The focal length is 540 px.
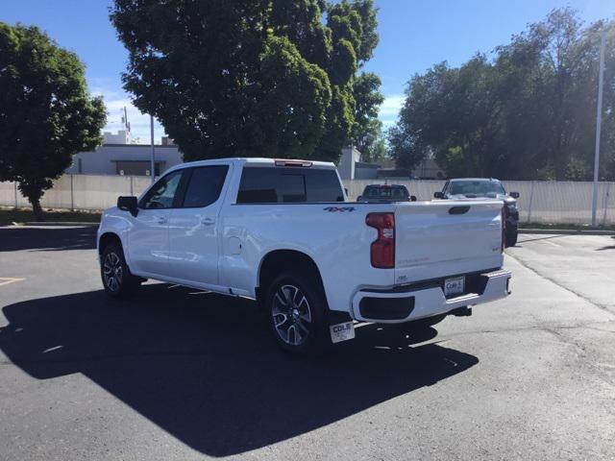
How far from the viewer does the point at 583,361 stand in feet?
17.6

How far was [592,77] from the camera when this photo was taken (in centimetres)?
3162

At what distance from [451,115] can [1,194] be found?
30456mm

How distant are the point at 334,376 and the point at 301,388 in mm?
425

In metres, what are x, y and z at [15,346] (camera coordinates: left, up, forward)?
(3.16, -1.26, 5.81)

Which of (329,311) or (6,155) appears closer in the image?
(329,311)

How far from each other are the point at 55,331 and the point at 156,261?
5.04ft

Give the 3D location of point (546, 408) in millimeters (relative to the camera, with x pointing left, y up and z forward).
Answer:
(-1900, -1418, 4262)

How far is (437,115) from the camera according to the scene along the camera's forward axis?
40344 millimetres

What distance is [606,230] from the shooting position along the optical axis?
21438mm

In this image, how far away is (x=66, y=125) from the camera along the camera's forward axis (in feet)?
73.7

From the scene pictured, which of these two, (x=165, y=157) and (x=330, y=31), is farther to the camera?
(x=165, y=157)

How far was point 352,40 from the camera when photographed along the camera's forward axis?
918 inches

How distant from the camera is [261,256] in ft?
18.5

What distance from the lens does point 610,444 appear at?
3.67 metres

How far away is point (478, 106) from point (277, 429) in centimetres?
3903

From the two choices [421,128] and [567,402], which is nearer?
[567,402]

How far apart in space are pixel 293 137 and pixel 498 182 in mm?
6950

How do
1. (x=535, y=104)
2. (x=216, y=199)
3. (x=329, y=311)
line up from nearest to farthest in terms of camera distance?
(x=329, y=311)
(x=216, y=199)
(x=535, y=104)

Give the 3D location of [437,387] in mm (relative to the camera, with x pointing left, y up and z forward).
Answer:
(-1145, -1382, 4711)

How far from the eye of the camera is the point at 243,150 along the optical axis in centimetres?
1845

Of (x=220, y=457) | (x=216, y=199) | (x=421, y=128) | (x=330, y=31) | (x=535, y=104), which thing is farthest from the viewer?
(x=421, y=128)

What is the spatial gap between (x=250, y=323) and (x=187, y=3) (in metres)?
15.1
